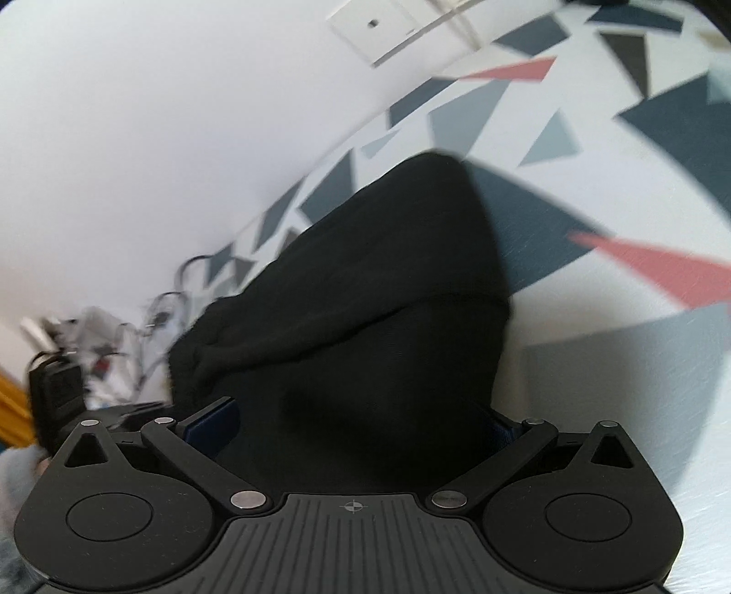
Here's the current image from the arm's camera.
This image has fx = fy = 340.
Give an estimate of the distance between point x=353, y=60 and point x=205, y=464.
(a) 25.2 inches
(b) 17.8 inches
(c) 12.5 inches
(d) 8.9 inches
(b) 17.8 inches
What is the direct line distance between point x=80, y=314 and point x=523, y=120?
(a) 43.0 inches
(b) 85.3 inches
(c) 169.4 inches
(d) 21.6 inches
(a) 43.0 inches
How far from the camera would you say point x=129, y=339 is?
(a) 86.9 inches
(b) 33.6 inches
(c) 54.0 inches
(d) 139.8 inches
(b) 33.6 inches
Tell which is farther away: point x=523, y=120 or point x=360, y=93.
(a) point x=523, y=120
(b) point x=360, y=93
(b) point x=360, y=93
Please report the distance between the lens and point x=211, y=235.
(a) 14.4 inches
(b) 23.6 inches
(b) 23.6 inches
